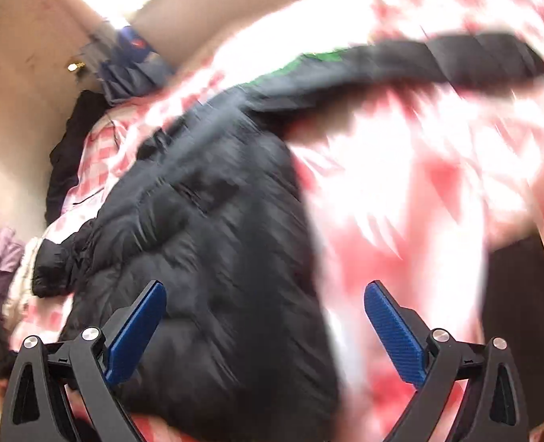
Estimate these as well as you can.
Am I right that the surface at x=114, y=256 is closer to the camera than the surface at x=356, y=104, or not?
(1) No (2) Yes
1
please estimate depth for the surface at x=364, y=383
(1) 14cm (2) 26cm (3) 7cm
1
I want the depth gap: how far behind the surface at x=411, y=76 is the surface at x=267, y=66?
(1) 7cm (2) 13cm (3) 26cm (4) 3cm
3
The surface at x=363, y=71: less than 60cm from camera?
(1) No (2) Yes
2
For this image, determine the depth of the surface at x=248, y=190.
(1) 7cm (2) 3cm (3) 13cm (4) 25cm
4
